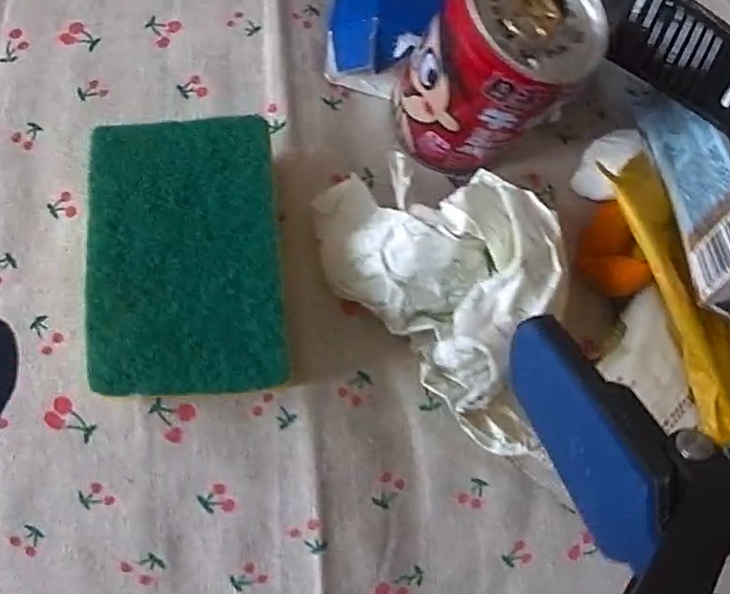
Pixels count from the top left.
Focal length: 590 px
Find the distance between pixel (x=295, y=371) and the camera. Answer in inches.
Roughly 7.7 inches from the viewpoint.
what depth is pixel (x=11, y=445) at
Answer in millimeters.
I'd estimate 171 millimeters.
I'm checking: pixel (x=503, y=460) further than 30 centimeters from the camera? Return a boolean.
false
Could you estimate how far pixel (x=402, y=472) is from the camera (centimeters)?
Approximately 20.3 centimeters.
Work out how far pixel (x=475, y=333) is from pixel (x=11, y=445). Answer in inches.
About 6.1 inches apart.
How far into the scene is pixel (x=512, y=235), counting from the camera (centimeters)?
Roughly 19.4 centimeters from the viewpoint.
